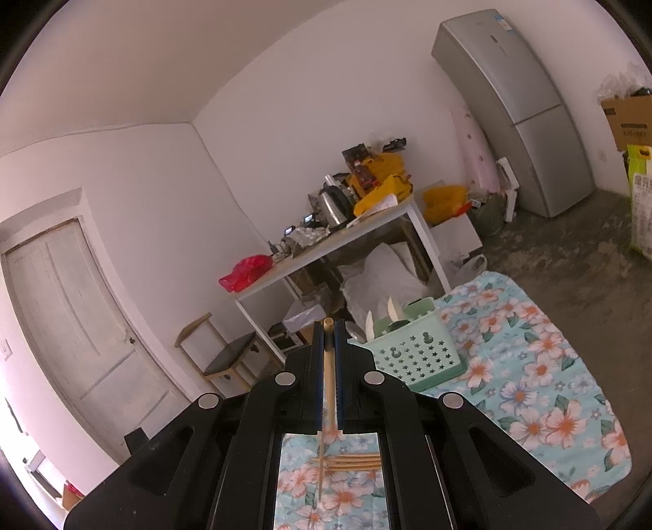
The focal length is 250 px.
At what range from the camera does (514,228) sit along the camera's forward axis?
158.2 centimetres

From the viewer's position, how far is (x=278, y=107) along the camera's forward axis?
2.062 meters

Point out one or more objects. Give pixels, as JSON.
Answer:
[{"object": "single wooden chopstick", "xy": [328, 375]}]

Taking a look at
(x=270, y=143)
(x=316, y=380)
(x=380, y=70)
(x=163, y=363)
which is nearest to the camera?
(x=316, y=380)

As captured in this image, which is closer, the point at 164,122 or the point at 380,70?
the point at 380,70

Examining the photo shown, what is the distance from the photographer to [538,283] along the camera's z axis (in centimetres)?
99.8

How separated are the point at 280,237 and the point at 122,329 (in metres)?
1.798

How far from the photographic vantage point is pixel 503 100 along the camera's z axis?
108.8cm

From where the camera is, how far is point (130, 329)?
1354 mm

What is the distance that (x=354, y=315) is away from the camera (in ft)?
5.182

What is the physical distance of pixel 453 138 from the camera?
5.880 ft

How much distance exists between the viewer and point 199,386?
4.715ft

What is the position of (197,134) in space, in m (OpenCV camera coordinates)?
(-1.650, -1.627, 2.403)

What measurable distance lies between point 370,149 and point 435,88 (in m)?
0.875

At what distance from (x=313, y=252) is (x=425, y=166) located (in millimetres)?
1472

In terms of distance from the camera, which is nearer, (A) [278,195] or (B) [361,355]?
(B) [361,355]

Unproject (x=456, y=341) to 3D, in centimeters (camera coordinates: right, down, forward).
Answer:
(24.7, 14.8, 44.8)

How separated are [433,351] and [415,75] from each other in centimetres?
228.9
